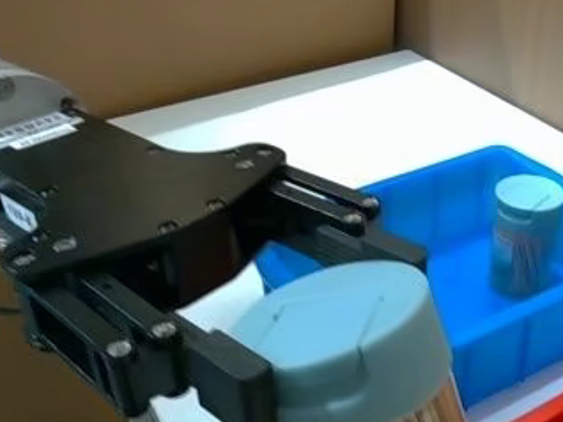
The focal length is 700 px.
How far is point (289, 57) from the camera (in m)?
0.861
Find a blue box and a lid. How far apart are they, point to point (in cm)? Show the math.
Blue box: pixel (438, 206), depth: about 55.5 cm
Lid: pixel (353, 343), depth: about 14.3 cm
Gap across the image: about 8.4 cm
Depth gap = 55.5 - 14.3 = 41.2 cm
Distance = sqrt(gap across the image^2 + depth gap^2) = sqrt(8.4^2 + 41.2^2) = 42.0 cm
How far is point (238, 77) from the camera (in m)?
0.837
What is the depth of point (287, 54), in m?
0.857
